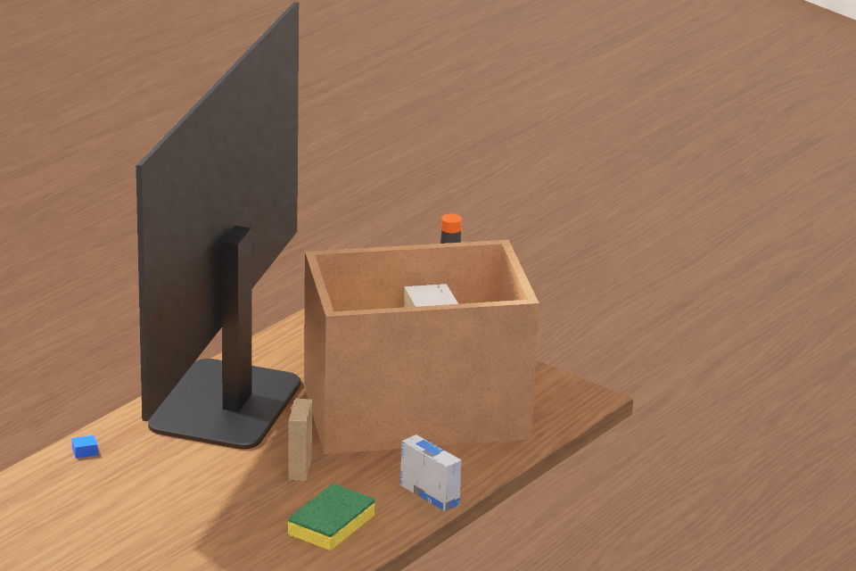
(1) How far off is the block at pixel (85,446) from whoever took this picture, in m? Roughly is fine.
Solution: 3.7 metres
(2) How much distance lies between the point at (466,37) and the sponge at pixel (331,517), point to point, in m? Roughly is fine.
Solution: 3.6 metres
(3) Checking: how far is the box at pixel (431,473) from my camera right now, in m? Roughly is fine.
Solution: 3.6 metres
(4) So which is further, the sponge at pixel (331,517) or the point at (466,37)?
Solution: The point at (466,37)
(5) How far are the point at (257,172) and the point at (290,507) from each other, in m? Roughly is fine.
Solution: 0.5 metres
(6) What's the depth of the monitor at pixel (218,246) in this frame, in m? Roughly is fine.
Solution: 3.7 metres
(7) Do you think the point at (257,172) or the point at (661,153) is closer to the camera?
Solution: The point at (257,172)
